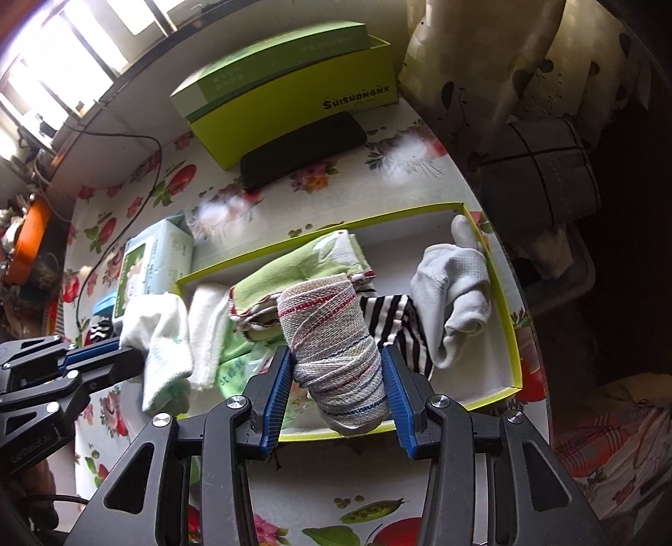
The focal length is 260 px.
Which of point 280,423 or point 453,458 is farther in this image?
point 280,423

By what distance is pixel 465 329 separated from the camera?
0.14m

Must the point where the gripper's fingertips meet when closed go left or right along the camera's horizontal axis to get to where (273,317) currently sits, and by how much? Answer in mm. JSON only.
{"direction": "left", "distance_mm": 47}

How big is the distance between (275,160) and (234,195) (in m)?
0.07

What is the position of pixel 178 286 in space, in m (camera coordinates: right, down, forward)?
(-0.161, 0.001, 0.231)

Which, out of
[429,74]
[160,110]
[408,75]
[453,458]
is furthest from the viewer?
[160,110]

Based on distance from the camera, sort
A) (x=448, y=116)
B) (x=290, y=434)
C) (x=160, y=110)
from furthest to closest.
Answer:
(x=160, y=110), (x=448, y=116), (x=290, y=434)

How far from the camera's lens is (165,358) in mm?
110

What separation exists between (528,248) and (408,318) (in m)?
0.44

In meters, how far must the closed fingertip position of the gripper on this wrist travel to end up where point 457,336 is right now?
0.07

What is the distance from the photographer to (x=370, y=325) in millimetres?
179

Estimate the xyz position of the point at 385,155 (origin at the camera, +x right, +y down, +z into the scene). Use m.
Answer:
(0.056, -0.147, 0.262)

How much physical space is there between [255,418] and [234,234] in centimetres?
24.3

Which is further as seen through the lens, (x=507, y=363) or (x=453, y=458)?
(x=507, y=363)

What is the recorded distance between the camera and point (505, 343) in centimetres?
15.4

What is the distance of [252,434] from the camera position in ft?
0.22

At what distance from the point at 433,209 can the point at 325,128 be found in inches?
7.61

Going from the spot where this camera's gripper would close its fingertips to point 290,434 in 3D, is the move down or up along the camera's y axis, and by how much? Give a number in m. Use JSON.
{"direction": "down", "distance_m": 0.076}

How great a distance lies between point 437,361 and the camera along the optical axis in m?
0.16

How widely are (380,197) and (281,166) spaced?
0.421ft

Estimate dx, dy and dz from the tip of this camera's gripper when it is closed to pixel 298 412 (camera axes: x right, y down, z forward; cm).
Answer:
(-2.8, 5.7, 4.5)

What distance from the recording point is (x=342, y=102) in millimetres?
280

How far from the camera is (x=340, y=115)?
0.29 metres

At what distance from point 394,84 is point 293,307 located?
33.6cm

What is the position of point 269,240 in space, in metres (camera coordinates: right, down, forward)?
(-0.068, -0.047, 0.258)

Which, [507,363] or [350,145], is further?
[350,145]

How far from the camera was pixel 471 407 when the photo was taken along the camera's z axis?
0.14 meters
